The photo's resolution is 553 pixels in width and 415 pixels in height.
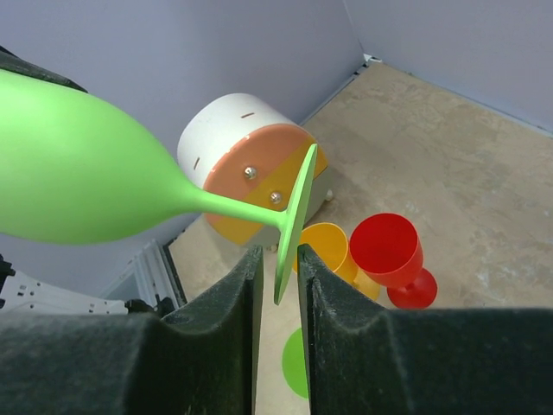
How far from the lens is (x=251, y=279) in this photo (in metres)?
0.10

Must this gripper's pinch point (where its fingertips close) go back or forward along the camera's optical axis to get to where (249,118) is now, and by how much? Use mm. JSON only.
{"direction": "forward", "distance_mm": 392}

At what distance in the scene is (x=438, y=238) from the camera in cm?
54.6

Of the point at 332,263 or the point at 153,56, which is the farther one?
the point at 153,56

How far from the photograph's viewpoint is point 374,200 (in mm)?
640

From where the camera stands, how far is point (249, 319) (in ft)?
0.30

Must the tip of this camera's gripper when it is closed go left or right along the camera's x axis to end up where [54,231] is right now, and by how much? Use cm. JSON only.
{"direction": "left", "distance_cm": 10.5}

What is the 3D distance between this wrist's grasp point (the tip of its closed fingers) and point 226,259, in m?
0.62

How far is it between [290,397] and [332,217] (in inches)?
12.81

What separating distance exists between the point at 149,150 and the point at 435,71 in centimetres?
68.4

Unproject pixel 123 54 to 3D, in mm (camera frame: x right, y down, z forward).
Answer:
(-298, -294, 629)

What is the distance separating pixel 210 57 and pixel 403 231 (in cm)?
53.8

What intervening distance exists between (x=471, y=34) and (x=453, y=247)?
346mm

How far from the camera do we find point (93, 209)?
0.15m

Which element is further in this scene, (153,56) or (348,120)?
(348,120)

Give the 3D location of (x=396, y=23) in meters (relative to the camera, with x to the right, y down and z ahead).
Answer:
(0.230, -0.381, 0.679)

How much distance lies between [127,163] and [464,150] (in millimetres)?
596

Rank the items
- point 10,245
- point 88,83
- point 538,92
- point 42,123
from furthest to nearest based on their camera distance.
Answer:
point 10,245 → point 88,83 → point 538,92 → point 42,123

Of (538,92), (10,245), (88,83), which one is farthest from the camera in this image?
(10,245)

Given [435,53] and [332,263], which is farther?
[435,53]

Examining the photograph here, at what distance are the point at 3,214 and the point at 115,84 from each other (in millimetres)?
594

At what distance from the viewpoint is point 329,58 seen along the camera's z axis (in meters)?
0.84

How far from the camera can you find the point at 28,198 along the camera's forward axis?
0.476 feet

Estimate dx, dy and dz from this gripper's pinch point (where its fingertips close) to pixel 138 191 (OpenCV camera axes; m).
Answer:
(-0.067, -0.026, 0.011)

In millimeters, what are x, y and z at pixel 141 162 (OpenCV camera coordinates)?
(-68, -24, 163)

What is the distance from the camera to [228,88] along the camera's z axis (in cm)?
76.3

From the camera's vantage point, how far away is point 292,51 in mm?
783
